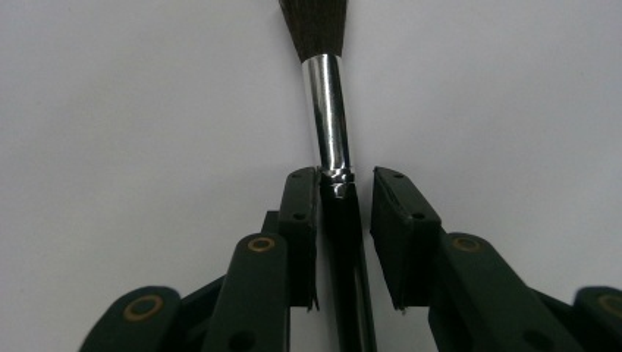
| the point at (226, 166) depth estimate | 4 inches |
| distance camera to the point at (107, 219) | 4 inches |
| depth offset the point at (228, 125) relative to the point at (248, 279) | 2 inches |
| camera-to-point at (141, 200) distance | 4 inches |
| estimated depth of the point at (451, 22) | 5 inches |
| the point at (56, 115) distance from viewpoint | 4 inches |
